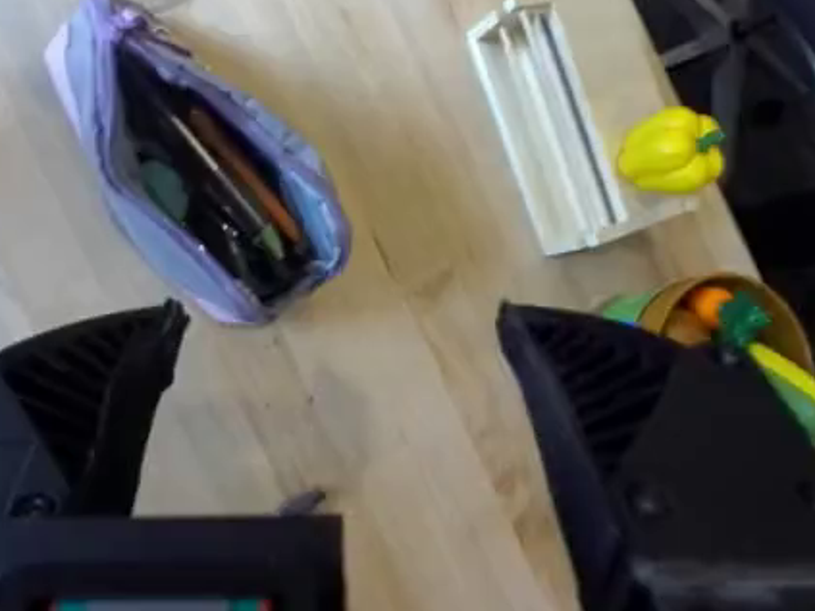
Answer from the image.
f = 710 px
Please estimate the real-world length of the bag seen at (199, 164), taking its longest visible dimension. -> 8.2 in
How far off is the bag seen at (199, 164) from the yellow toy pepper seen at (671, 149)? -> 12.1 in
